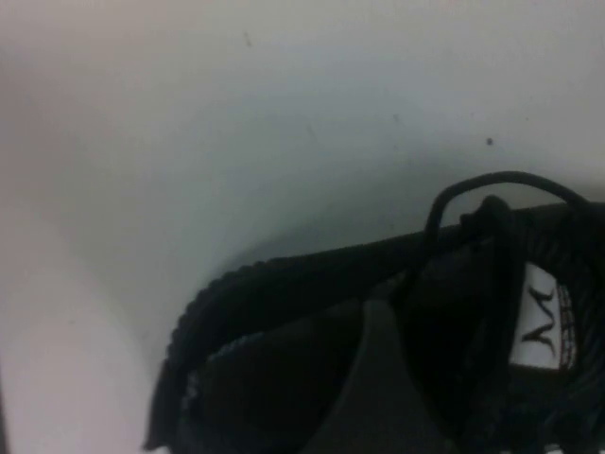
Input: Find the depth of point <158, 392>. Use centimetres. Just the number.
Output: 24.1
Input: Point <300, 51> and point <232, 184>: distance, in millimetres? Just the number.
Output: 77
